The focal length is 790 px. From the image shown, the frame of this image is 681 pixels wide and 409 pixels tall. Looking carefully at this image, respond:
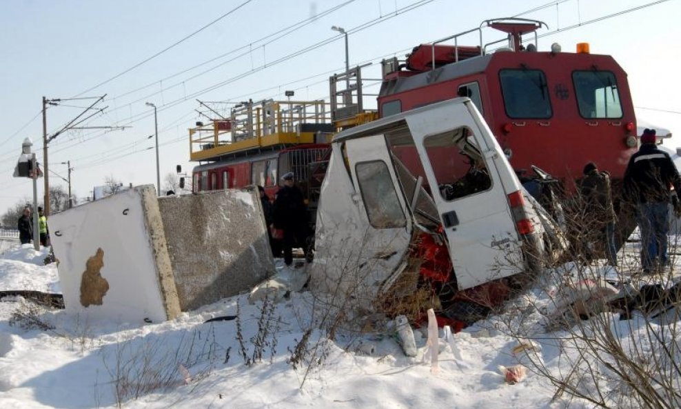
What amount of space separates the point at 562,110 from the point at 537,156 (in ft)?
3.08

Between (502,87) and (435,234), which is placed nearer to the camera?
(435,234)

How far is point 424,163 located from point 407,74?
5.03m

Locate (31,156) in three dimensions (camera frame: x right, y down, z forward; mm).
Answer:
(-9075, -1416, 23125)

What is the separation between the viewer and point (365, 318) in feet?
24.9

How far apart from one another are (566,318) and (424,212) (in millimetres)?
3552

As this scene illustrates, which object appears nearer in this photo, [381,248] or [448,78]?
[381,248]

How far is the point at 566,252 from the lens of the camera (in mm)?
5758

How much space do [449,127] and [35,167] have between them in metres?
18.1

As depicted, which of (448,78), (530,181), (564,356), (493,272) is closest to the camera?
(564,356)

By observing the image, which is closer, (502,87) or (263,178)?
(502,87)

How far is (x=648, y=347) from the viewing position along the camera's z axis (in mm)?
5992

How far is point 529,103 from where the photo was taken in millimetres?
11195

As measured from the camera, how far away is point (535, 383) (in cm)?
613

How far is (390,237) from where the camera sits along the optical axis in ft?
27.8

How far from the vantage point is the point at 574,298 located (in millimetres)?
6141

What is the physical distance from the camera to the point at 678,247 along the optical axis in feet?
27.6

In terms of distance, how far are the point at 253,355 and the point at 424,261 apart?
2.17 m

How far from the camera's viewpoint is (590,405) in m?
5.53

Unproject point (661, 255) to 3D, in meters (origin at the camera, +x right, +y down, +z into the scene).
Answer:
(2.58, 0.41, 6.34)

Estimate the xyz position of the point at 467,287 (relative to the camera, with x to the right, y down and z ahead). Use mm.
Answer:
(1248, 812, 7730)

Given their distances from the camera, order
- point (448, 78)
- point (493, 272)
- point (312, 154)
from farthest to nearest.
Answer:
point (312, 154), point (448, 78), point (493, 272)

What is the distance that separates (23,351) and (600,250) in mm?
5682
